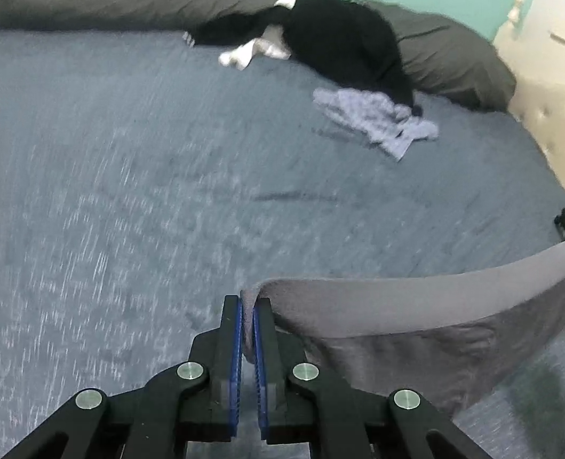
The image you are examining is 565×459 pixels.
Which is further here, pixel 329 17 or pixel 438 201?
pixel 329 17

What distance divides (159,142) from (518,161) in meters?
1.034

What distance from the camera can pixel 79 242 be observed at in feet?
0.939

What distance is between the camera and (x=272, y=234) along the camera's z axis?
1.230ft

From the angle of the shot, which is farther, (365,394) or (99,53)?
(99,53)

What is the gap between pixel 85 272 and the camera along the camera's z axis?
26.9cm

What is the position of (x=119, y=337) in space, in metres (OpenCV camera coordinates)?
(-0.137, 0.094, 0.246)

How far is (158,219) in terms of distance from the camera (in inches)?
13.30

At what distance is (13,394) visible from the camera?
173 millimetres

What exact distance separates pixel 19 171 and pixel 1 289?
17.5 cm

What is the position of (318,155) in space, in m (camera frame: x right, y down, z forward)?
(0.059, -0.118, 0.518)

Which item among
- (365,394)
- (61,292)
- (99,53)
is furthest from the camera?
(99,53)

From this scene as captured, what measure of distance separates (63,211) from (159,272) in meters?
0.134

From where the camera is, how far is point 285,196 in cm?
42.6

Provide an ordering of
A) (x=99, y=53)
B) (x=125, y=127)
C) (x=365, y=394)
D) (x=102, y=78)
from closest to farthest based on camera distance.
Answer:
(x=365, y=394)
(x=125, y=127)
(x=102, y=78)
(x=99, y=53)

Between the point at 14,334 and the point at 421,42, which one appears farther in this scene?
the point at 421,42

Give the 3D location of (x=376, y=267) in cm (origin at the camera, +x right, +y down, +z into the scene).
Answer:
(11.7, 4.7, 39.4)

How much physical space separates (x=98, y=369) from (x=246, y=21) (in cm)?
81.0

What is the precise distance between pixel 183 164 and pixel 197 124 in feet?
0.339

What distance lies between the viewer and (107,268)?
0.922 ft

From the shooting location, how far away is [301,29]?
73.7cm

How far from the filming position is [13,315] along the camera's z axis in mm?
213

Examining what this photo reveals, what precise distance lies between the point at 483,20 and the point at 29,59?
1638 millimetres
